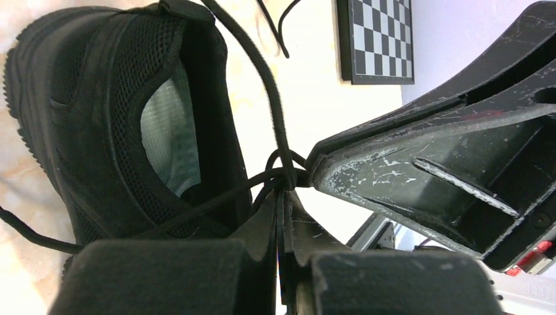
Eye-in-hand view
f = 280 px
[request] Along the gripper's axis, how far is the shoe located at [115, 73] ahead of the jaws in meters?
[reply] ~0.012 meters
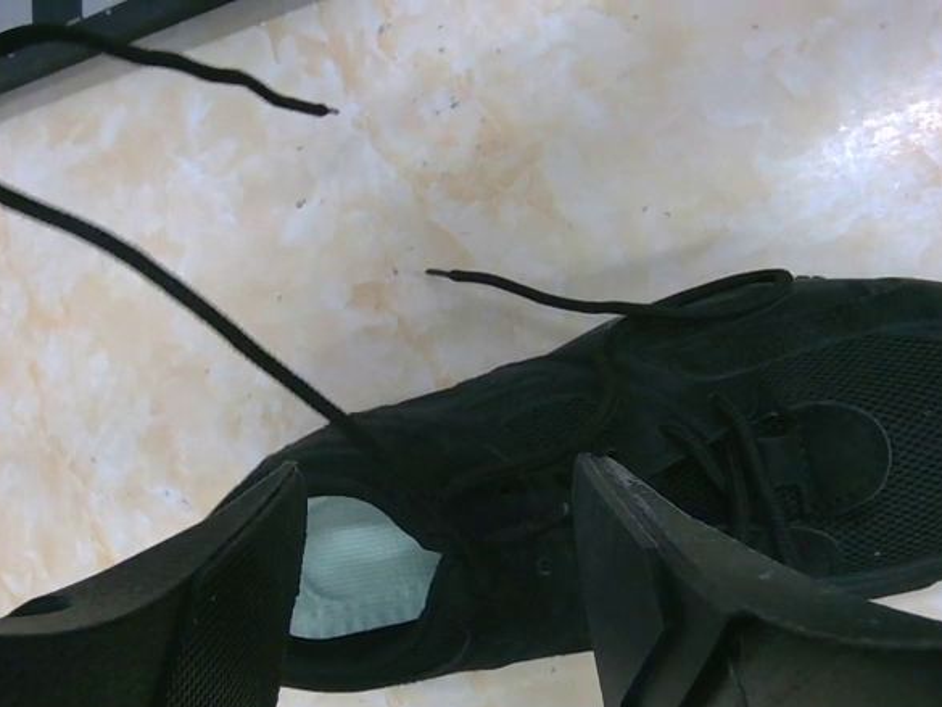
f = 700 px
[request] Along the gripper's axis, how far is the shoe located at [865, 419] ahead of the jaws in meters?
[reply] ~0.020 meters
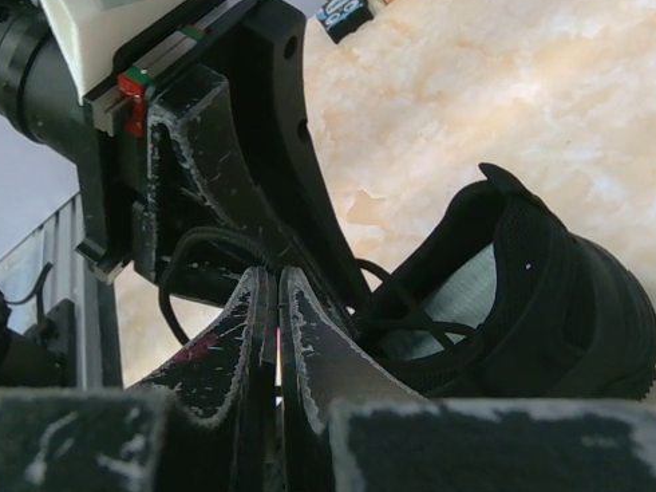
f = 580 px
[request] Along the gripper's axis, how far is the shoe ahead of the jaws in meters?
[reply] ~0.025 meters
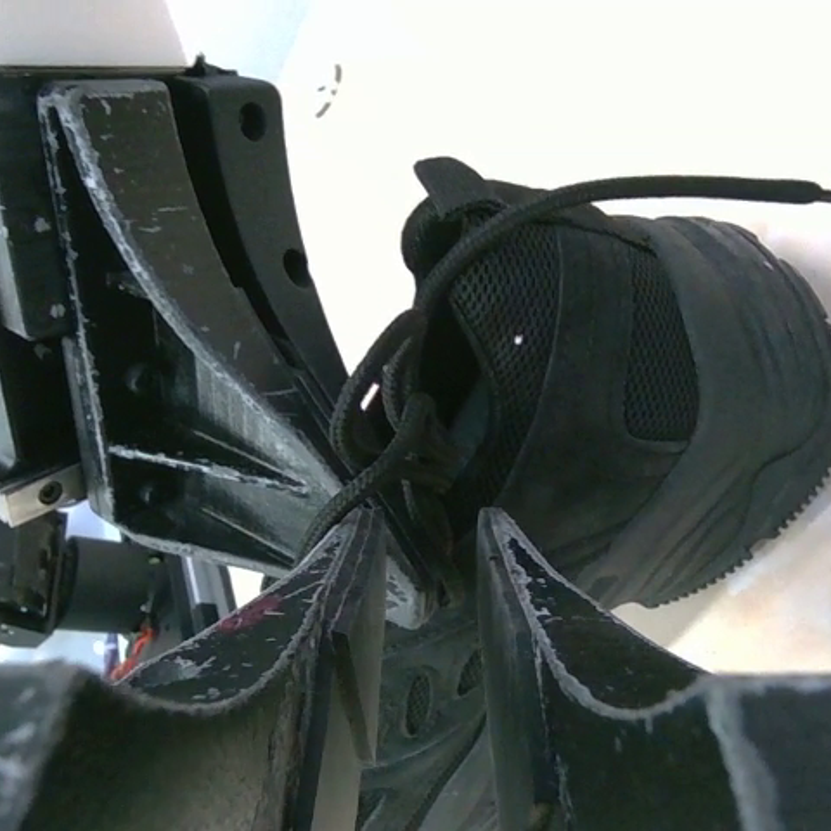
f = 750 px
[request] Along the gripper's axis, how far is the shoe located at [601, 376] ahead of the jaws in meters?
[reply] ~0.028 meters
